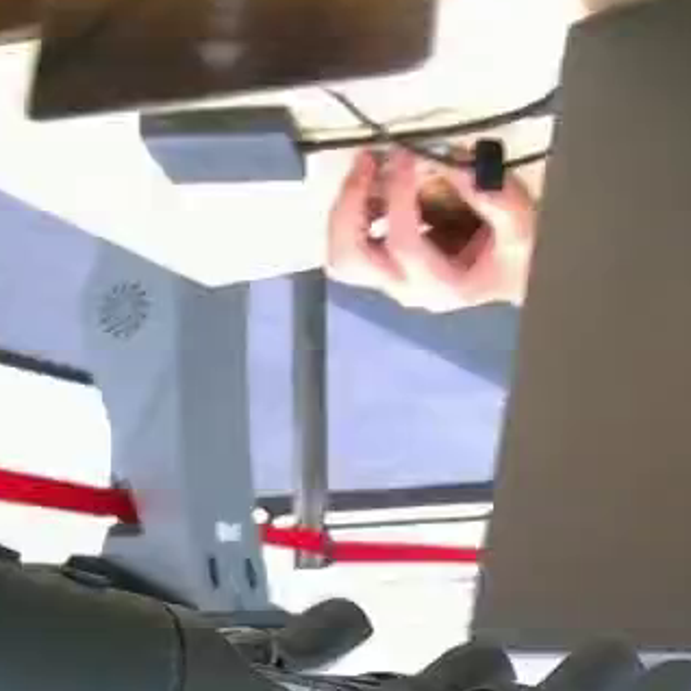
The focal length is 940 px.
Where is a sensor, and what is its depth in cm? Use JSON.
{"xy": [216, 140], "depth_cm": 42.0}
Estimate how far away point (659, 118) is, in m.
0.313
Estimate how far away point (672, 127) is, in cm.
30.7
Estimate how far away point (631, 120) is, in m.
0.317
